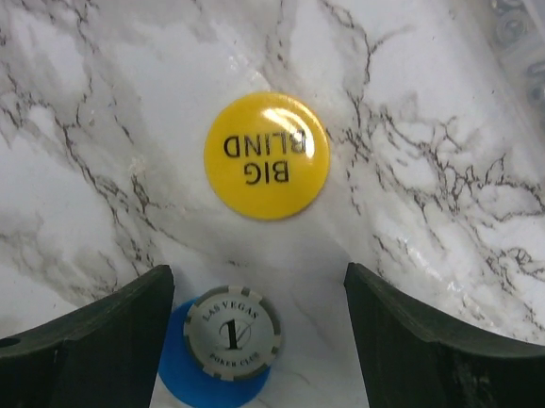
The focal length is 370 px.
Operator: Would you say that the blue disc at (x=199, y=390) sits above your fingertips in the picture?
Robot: No
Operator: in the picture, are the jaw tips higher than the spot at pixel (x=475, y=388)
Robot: Yes
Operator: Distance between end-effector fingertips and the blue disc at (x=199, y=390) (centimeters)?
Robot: Approx. 5.7 centimeters
